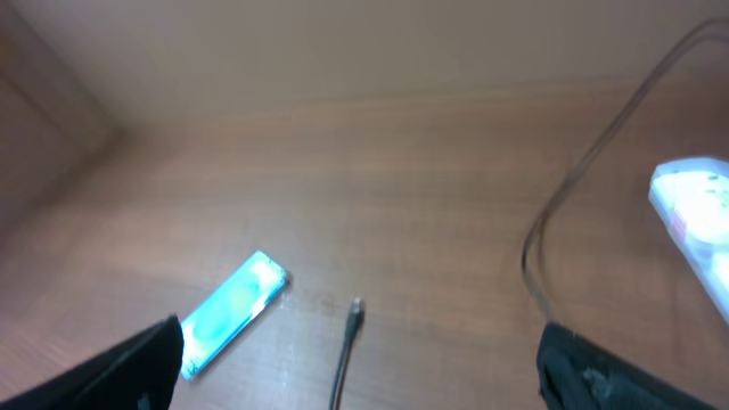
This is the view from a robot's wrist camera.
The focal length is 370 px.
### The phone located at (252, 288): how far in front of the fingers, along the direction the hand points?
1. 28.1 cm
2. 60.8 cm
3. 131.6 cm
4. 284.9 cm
1. 28.1 cm

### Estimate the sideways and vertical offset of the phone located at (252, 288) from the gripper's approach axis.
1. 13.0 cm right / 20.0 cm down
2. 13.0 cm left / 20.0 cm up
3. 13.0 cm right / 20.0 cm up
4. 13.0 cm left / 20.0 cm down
4. 13.0 cm left / 20.0 cm down

